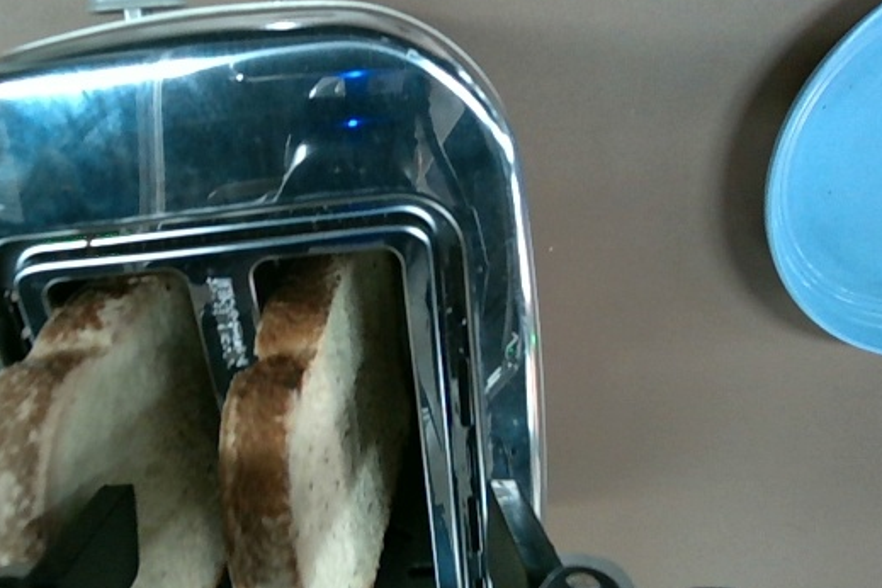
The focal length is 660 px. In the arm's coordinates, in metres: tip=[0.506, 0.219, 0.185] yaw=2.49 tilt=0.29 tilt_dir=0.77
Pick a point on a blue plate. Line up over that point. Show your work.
Blue plate: at (831, 170)
Where the gripper would land: (314, 502)
Error right in the image ≈ 0.236 m
Error up in the image ≈ 0.034 m
Image right, in the arm's axes = (cos(yaw), sin(yaw)) = (cos(2.49), sin(2.49)) = (-0.795, 0.606)
Image up, in the arm's axes = (-sin(yaw), cos(yaw)) = (-0.606, -0.795)
Move = error right × image right + error up × image up = 0.236 × (-0.795, 0.606) + 0.034 × (-0.606, -0.795) = (-0.208, 0.116) m
New position = tip + move = (0.506, 0.219) + (-0.208, 0.116) = (0.298, 0.335) m
Distance to move = √((-0.208)² + 0.116²) = 0.238 m
Lined up already (within 0.02 m)? 0.238 ≥ 0.02, so no
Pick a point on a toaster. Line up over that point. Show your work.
Toaster: at (211, 145)
Where the gripper would land: (314, 502)
Error right in the image ≈ -0.020 m
Error up in the image ≈ 0.088 m
Image right, in the arm's axes = (cos(yaw), sin(yaw)) = (cos(2.49), sin(2.49)) = (-0.795, 0.606)
Image up, in the arm's axes = (-sin(yaw), cos(yaw)) = (-0.606, -0.795)
Move = error right × image right + error up × image up = -0.020 × (-0.795, 0.606) + 0.088 × (-0.606, -0.795) = (-0.037, -0.082) m
New position = tip + move = (0.506, 0.219) + (-0.037, -0.082) = (0.469, 0.137) m
Distance to move = √((-0.037)² + (-0.082)²) = 0.090 m
Lined up already (within 0.02 m)? 0.090 ≥ 0.02, so no
